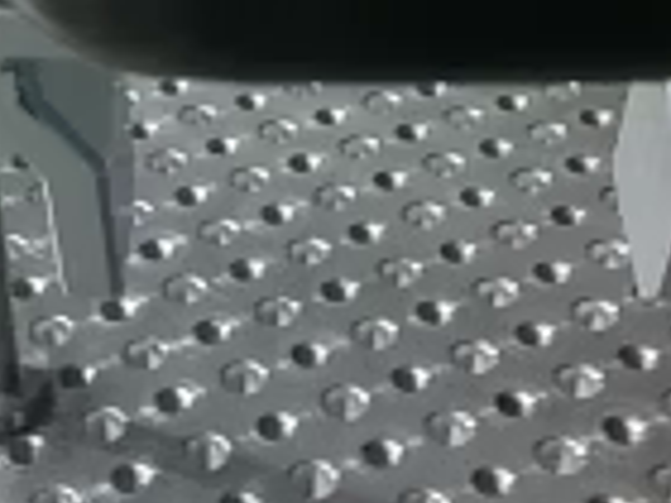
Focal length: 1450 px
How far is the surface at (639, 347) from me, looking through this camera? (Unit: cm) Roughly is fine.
Approx. 29 centimeters.
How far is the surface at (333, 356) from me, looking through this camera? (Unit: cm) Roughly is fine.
Approx. 28 centimeters.
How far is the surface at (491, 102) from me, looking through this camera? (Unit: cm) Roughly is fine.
Approx. 35 centimeters.
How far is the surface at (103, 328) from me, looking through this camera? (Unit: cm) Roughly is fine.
Approx. 28 centimeters.
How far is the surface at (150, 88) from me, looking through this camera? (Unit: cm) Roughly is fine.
Approx. 35 centimeters.
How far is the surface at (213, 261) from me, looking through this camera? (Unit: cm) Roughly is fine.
Approx. 30 centimeters.
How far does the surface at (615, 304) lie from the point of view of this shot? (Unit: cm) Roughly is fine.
Approx. 29 centimeters.
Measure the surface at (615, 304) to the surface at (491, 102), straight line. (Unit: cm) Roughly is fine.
Approx. 7 centimeters.
